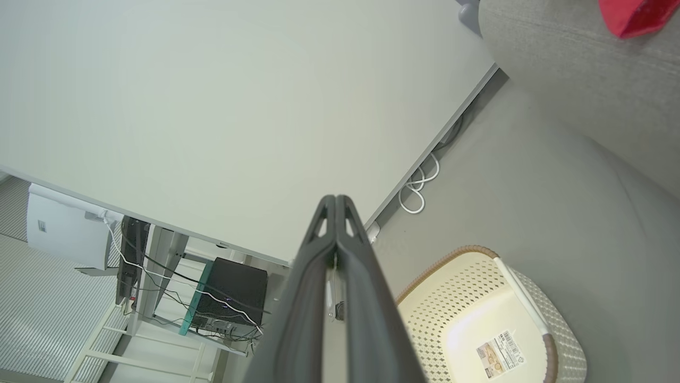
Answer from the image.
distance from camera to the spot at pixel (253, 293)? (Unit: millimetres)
2138 millimetres.
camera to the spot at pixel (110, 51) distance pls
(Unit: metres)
0.565 metres.
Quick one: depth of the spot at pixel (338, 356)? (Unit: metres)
0.909 metres.
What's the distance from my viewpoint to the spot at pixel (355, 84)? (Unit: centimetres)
65.3 centimetres.
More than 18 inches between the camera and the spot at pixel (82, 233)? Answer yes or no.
Yes.
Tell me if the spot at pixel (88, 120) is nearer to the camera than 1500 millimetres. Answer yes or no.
Yes.
